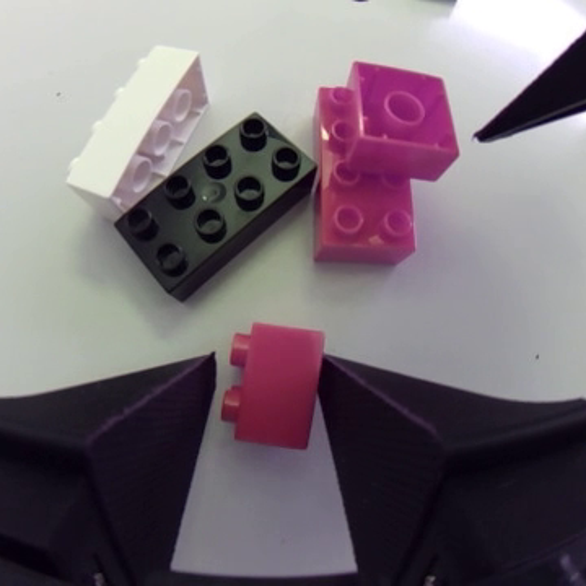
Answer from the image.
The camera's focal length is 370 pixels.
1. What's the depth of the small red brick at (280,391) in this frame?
I'd estimate 3.5 inches.
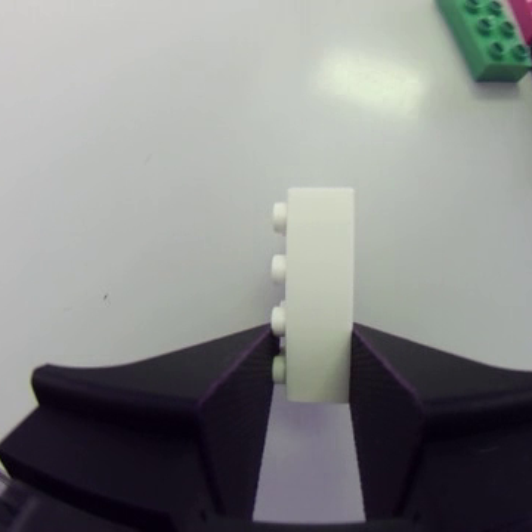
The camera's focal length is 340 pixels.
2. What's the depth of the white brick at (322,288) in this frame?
I'd estimate 4.2 inches.
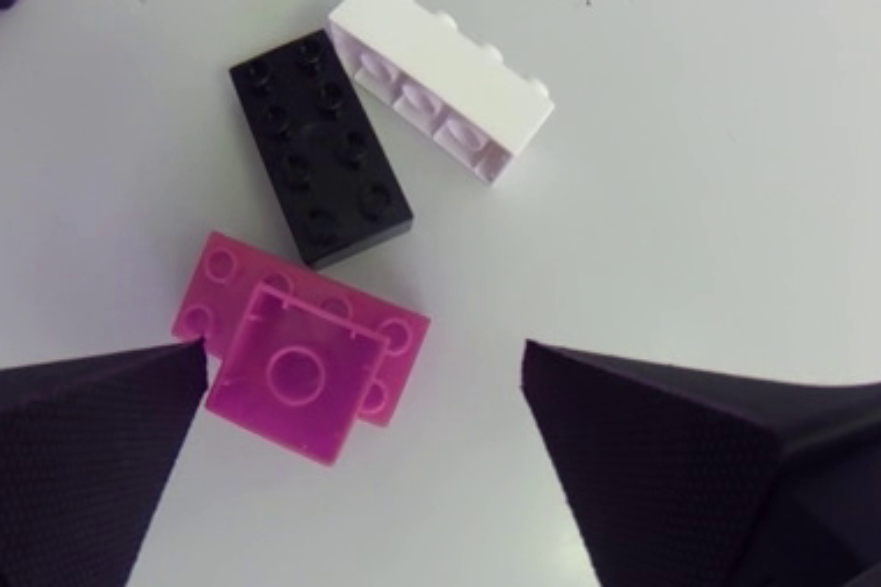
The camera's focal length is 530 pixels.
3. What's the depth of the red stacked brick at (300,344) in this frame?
I'd estimate 4.4 inches.
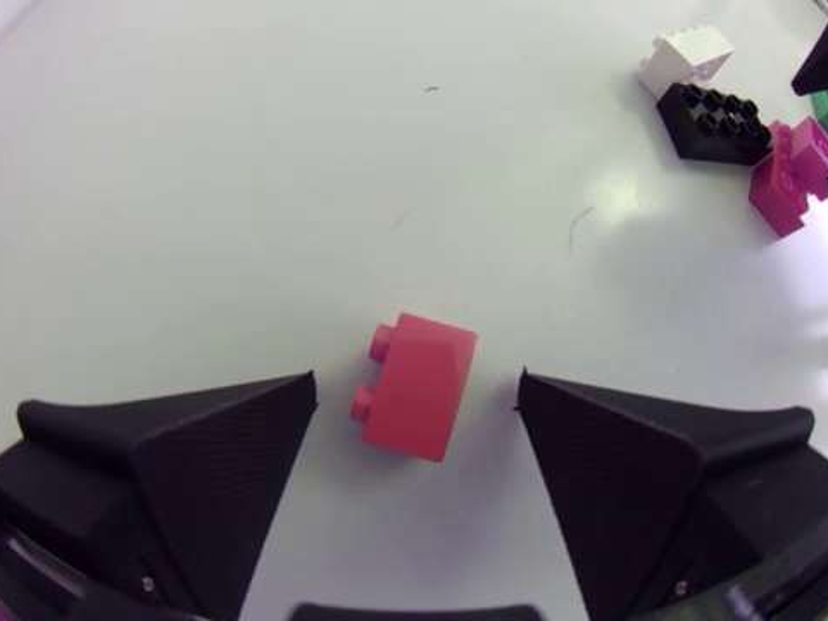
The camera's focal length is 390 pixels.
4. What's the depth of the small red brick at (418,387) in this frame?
I'd estimate 3.4 inches.
